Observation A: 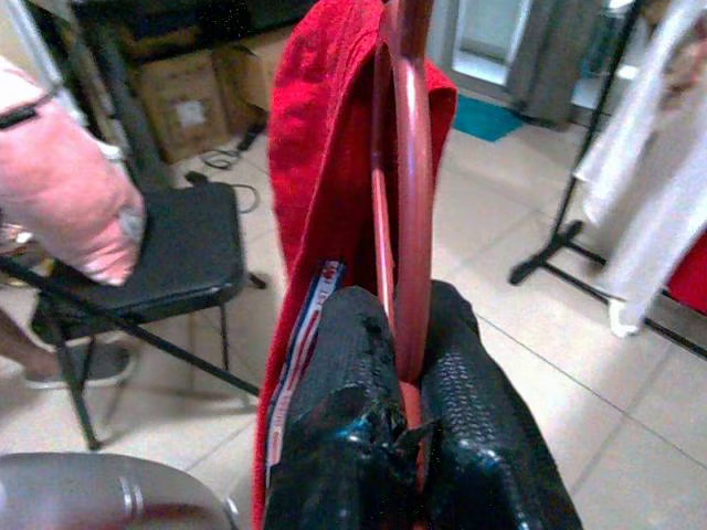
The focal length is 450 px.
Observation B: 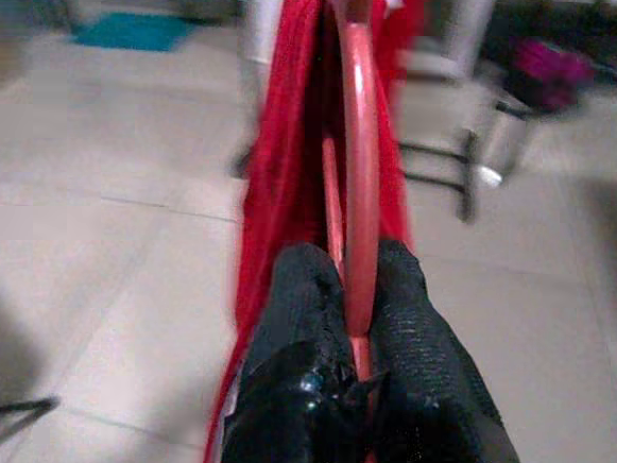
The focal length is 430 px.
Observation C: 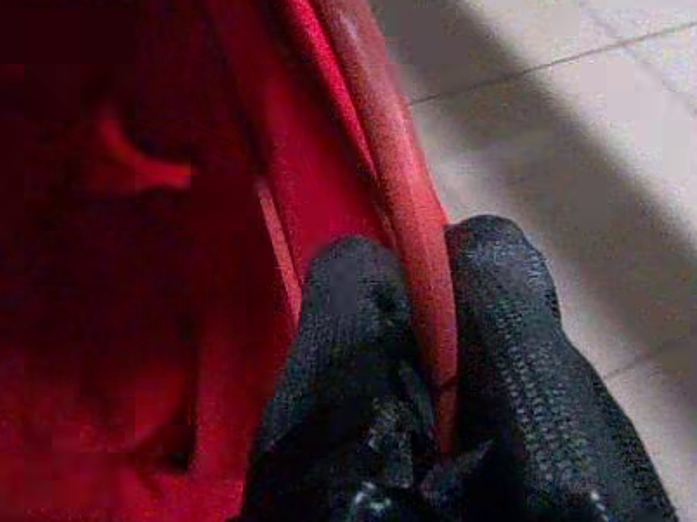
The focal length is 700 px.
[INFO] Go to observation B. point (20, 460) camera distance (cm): 78.4
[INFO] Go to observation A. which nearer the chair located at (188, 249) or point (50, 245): point (50, 245)
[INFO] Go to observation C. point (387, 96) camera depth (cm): 6.9
